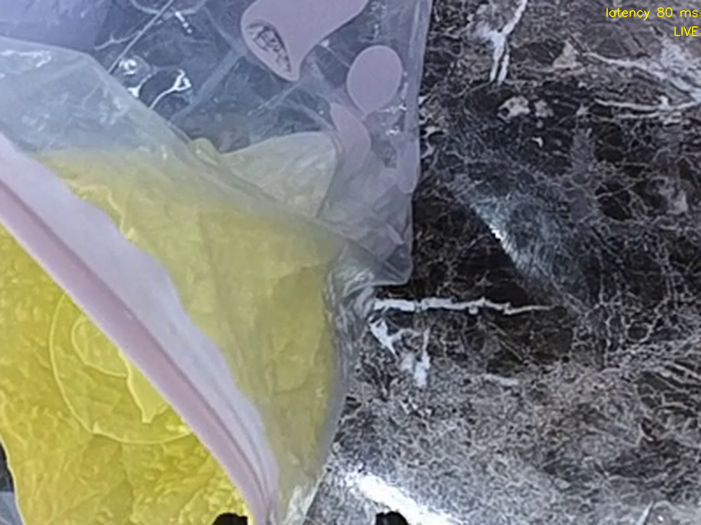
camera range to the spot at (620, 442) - 8.8 in
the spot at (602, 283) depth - 9.6 in
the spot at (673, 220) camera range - 9.0 in
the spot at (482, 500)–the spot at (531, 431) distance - 1.6 in
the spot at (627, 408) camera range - 8.9 in
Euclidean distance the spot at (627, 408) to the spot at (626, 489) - 1.3 in
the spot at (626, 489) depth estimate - 8.6 in
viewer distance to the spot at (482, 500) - 10.0 in
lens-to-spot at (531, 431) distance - 9.8 in
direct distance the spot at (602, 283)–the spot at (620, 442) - 2.7 in
